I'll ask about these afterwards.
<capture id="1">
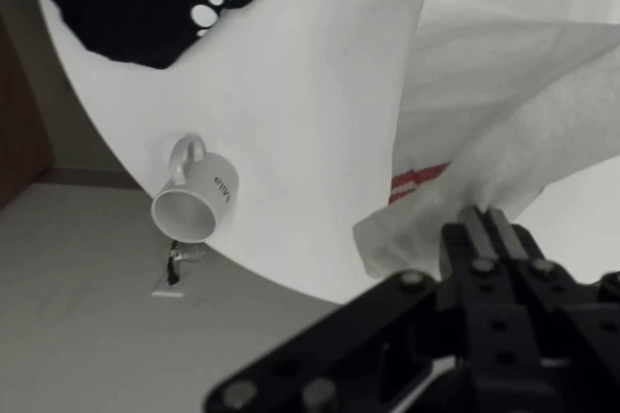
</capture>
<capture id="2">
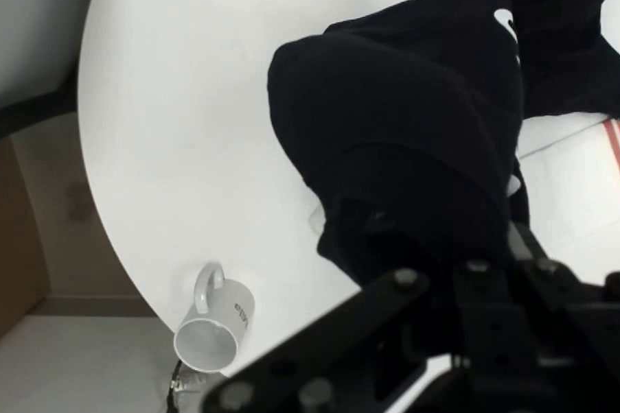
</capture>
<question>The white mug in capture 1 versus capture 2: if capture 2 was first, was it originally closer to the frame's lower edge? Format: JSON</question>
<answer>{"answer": "yes"}</answer>
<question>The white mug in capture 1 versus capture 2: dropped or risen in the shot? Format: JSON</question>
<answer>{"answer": "risen"}</answer>
